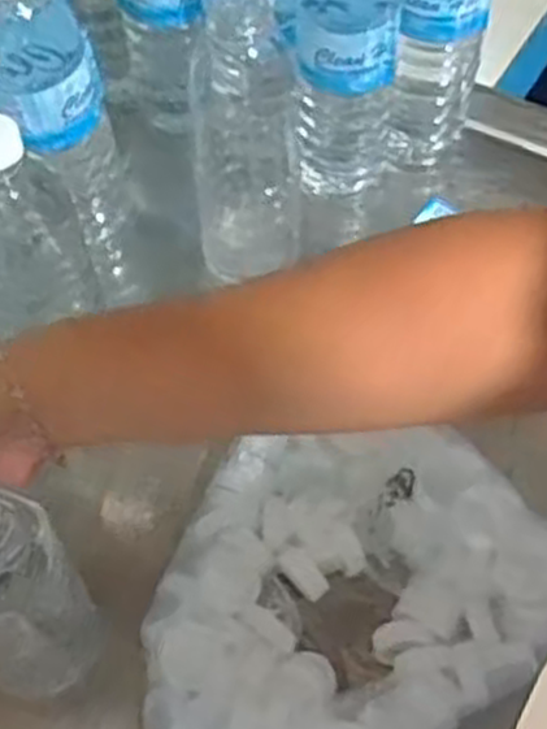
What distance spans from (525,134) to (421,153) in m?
0.079

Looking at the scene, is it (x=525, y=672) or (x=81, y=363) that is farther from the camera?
(x=525, y=672)

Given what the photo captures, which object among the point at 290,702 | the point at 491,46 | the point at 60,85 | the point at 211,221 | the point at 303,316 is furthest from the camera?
the point at 491,46

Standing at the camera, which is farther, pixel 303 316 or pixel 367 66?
pixel 367 66

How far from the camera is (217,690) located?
0.484m

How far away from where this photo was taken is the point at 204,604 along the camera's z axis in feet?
1.676

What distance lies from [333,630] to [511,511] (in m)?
0.112

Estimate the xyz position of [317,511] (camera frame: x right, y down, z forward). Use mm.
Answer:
(24, 80, 543)

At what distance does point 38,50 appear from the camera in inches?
21.02

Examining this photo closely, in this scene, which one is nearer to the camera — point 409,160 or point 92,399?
point 92,399

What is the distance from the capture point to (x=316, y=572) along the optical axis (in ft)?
1.732

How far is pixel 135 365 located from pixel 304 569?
0.171 metres

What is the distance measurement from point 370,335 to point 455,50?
0.957 ft

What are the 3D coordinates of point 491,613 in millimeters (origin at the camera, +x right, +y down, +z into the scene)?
(109, 125, 500)

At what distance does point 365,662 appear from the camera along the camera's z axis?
51.7 cm

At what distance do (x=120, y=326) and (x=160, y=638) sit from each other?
0.185 metres

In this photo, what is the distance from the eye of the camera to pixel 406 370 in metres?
0.404

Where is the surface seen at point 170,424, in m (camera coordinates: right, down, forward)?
(-0.044, 0.026, 0.433)

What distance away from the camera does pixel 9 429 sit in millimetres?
426

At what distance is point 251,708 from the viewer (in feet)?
1.574

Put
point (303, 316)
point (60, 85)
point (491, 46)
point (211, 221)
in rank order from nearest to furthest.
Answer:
point (303, 316) < point (60, 85) < point (211, 221) < point (491, 46)

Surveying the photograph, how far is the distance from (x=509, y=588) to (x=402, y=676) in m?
0.070

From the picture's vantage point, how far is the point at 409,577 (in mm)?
521
